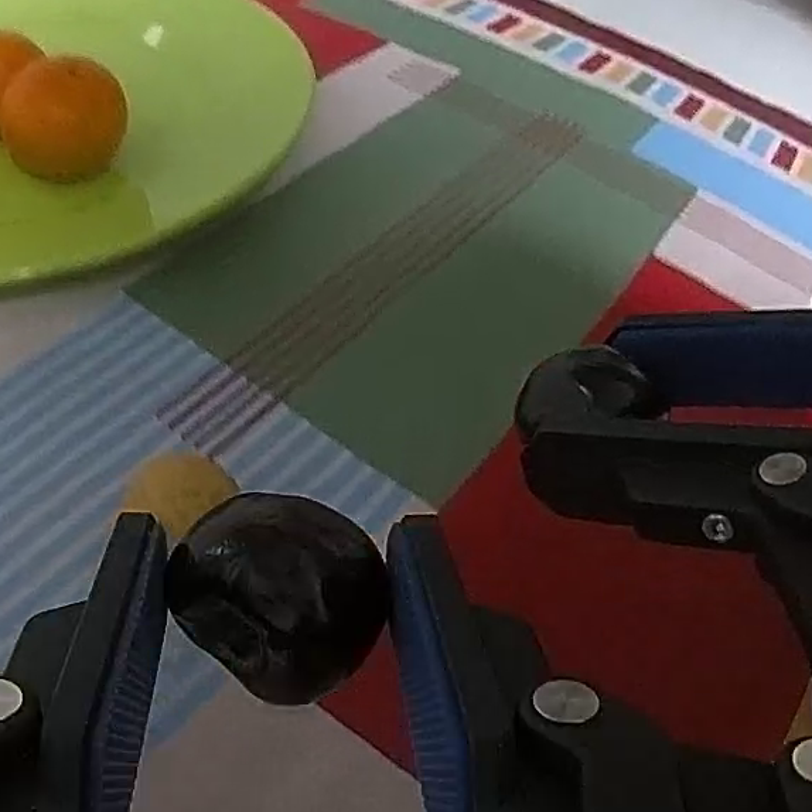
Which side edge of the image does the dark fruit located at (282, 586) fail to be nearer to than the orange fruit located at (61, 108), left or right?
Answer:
Left
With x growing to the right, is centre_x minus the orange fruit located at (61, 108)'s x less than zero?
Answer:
No
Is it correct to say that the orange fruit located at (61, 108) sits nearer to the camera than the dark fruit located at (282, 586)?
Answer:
No
